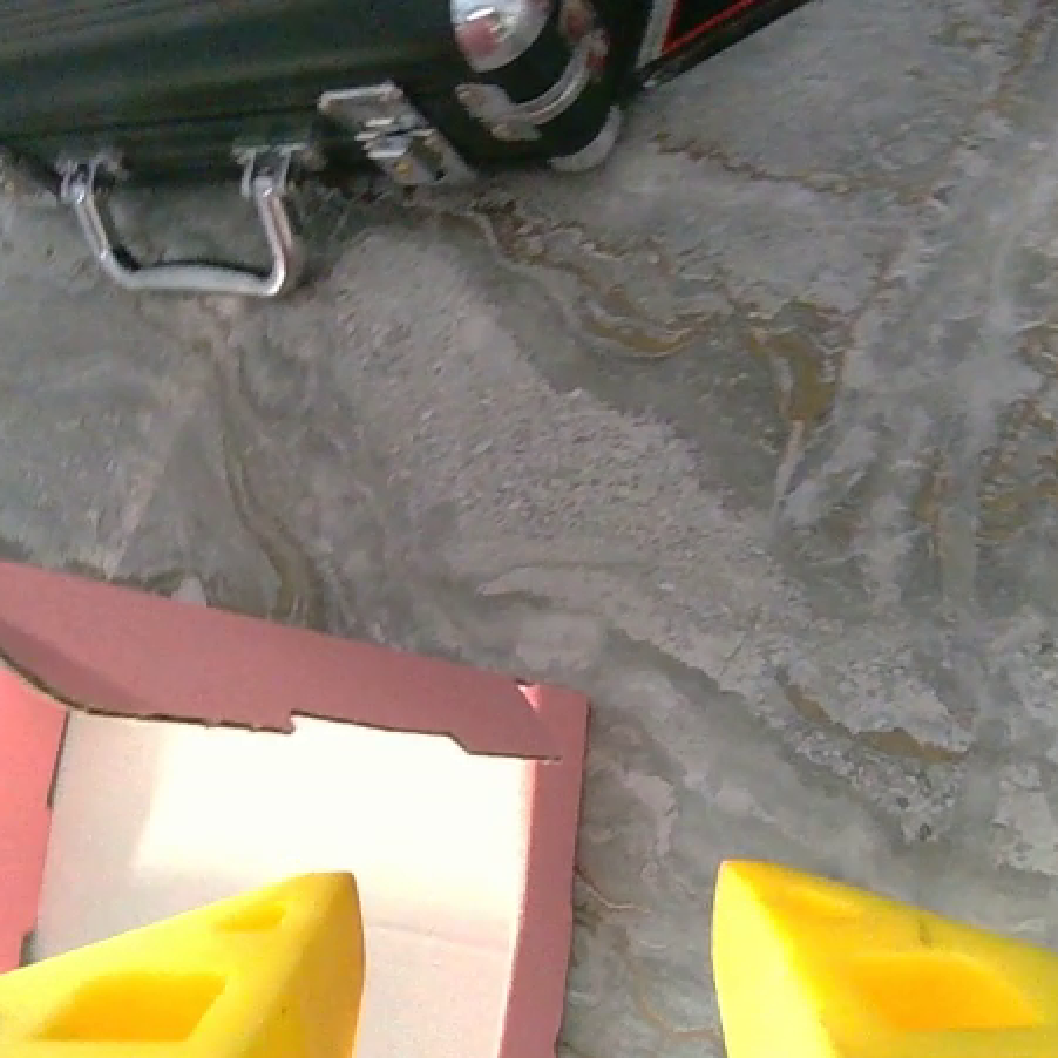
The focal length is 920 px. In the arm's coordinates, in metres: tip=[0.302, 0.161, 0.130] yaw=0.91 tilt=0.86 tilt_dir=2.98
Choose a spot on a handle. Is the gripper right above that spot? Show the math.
Handle: pixel (268, 170)
Where the gripper would land: (806, 868)
Error right in the picture ≈ -0.128 m
Error up in the picture ≈ 0.197 m
Picture right, in the arm's axes = (cos(yaw), sin(yaw)) = (cos(0.91), sin(0.91)) = (0.614, 0.790)
Picture up, in the arm's axes = (-sin(yaw), cos(yaw)) = (-0.790, 0.614)
Move = error right × picture right + error up × picture up = -0.128 × (0.614, 0.790) + 0.197 × (-0.790, 0.614) = (-0.234, 0.020) m
Goal = tip + move = (0.302, 0.161) + (-0.234, 0.020) = (0.068, 0.181) m
Length of the move = √((-0.234)² + 0.020²) = 0.235 m
Lined up (within 0.02 m)? 0.235 ≥ 0.02, so no
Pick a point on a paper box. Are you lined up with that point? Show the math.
Paper box: pixel (179, 756)
Where the gripper would land: (806, 868)
Error right in the picture ≈ -0.186 m
Error up in the picture ≈ 0.033 m
Picture right, in the arm's axes = (cos(yaw), sin(yaw)) = (cos(0.91), sin(0.91)) = (0.614, 0.790)
Picture up, in the arm's axes = (-sin(yaw), cos(yaw)) = (-0.790, 0.614)
Move = error right × picture right + error up × picture up = -0.186 × (0.614, 0.790) + 0.033 × (-0.790, 0.614) = (-0.140, -0.127) m
Goal = tip + move = (0.302, 0.161) + (-0.140, -0.127) = (0.162, 0.034) m
Length of the move = √((-0.140)² + (-0.127)²) = 0.189 m
Lined up (within 0.02 m)? 0.189 ≥ 0.02, so no
